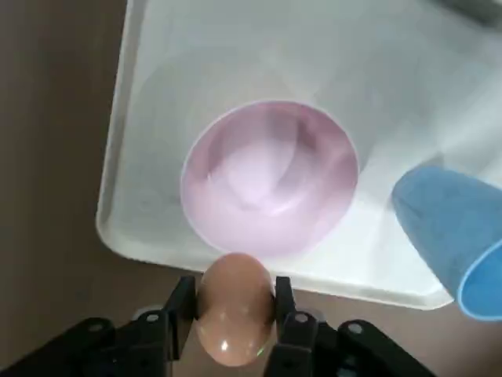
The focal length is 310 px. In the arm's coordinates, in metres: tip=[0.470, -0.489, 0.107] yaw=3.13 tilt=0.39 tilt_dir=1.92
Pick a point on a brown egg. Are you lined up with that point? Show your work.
Brown egg: pixel (233, 304)
Spot straight below the gripper: (236, 291)
Error right in the image ≈ -0.002 m
Error up in the image ≈ 0.009 m (as if seen from straight overhead; perspective puts the point's pixel below the landing spot)
Image right, in the arm's axes = (cos(yaw), sin(yaw)) = (cos(3.13), sin(3.13)) = (-1.000, 0.012)
Image up, in the arm's axes = (-sin(yaw), cos(yaw)) = (-0.012, -1.000)
Move = error right × image right + error up × image up = -0.002 × (-1.000, 0.012) + 0.009 × (-0.012, -1.000) = (0.002, -0.009) m
Goal = tip + move = (0.470, -0.489) + (0.002, -0.009) = (0.472, -0.498) m
Length of the move = √(0.002² + (-0.009)²) = 0.009 m
Lined up (within 0.02 m)? 0.009 < 0.02, so yes
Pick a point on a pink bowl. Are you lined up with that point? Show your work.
Pink bowl: pixel (270, 177)
Spot straight below the gripper: (236, 291)
Error right in the image ≈ 0.036 m
Error up in the image ≈ 0.013 m
Image right, in the arm's axes = (cos(yaw), sin(yaw)) = (cos(3.13), sin(3.13)) = (-1.000, 0.012)
Image up, in the arm's axes = (-sin(yaw), cos(yaw)) = (-0.012, -1.000)
Move = error right × image right + error up × image up = 0.036 × (-1.000, 0.012) + 0.013 × (-0.012, -1.000) = (-0.036, -0.013) m
Goal = tip + move = (0.470, -0.489) + (-0.036, -0.013) = (0.434, -0.502) m
Length of the move = √((-0.036)² + (-0.013)²) = 0.038 m
Lined up (within 0.02 m)? 0.038 ≥ 0.02, so no
